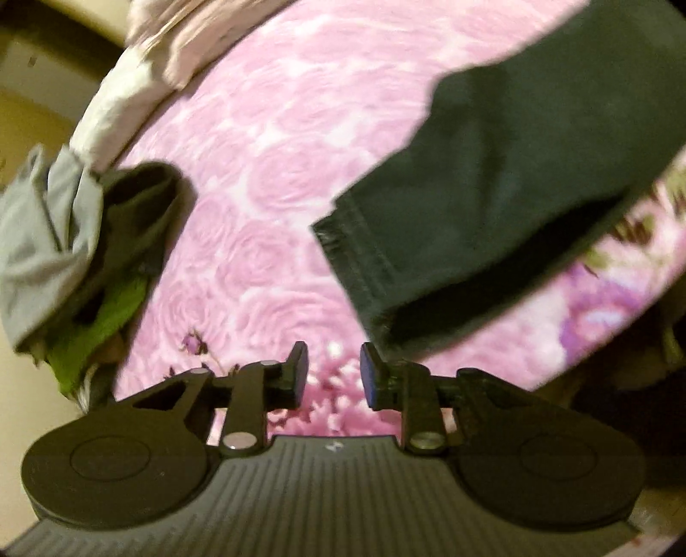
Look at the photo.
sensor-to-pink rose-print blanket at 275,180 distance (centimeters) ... 36
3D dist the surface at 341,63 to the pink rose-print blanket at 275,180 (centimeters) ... 20
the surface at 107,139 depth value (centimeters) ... 60
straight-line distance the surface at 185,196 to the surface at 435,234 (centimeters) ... 39
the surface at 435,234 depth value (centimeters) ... 26
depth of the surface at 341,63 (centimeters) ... 36
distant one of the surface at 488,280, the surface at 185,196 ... surface at 185,196
